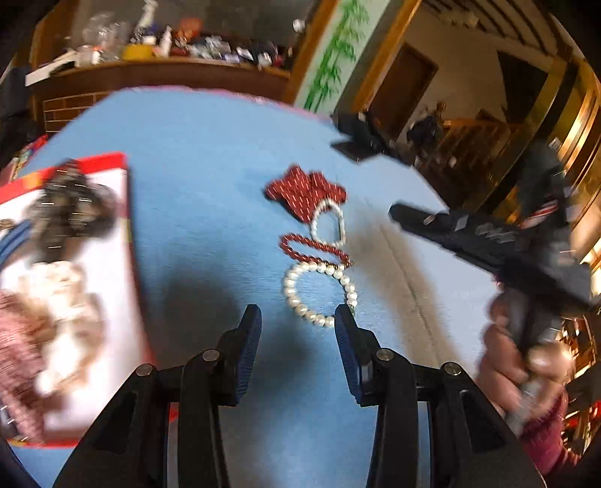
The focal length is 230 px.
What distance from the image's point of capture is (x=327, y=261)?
0.761 feet

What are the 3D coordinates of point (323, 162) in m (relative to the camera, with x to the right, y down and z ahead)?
(0.044, -0.159, 0.389)

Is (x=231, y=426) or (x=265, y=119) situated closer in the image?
(x=231, y=426)

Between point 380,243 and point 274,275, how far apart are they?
162 millimetres

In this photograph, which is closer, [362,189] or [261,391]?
[261,391]

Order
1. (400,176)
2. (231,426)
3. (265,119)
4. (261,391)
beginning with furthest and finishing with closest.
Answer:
(400,176)
(265,119)
(261,391)
(231,426)

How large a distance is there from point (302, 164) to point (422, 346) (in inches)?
12.27

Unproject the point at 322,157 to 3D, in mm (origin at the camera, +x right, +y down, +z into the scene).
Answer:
(45, -175, 404)

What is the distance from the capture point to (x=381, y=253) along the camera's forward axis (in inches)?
10.97

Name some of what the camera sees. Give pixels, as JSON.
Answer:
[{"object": "red bead bracelet", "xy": [312, 250]}, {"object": "larger pearl bracelet", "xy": [291, 297]}]

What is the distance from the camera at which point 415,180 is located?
21.30 inches

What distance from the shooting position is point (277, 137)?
0.393m

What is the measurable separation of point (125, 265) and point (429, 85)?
208.12 inches

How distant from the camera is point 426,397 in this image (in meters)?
0.062

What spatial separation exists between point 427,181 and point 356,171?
2.687 m

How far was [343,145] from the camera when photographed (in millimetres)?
481

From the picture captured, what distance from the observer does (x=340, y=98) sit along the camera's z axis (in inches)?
31.94

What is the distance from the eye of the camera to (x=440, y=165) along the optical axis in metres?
2.551
